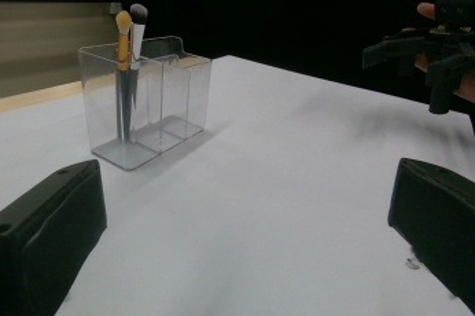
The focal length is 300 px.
Prompt: Would the organizer @ 144,98 make it through a 30 cm-wide passage? Write 1 for yes and 0 for no.
Response: 1

Prompt: At what distance from the camera does the organizer @ 144,98 appear? Use a full sentence.
Response: Relative to the camera, the organizer @ 144,98 sits at a depth of 25.6 cm.

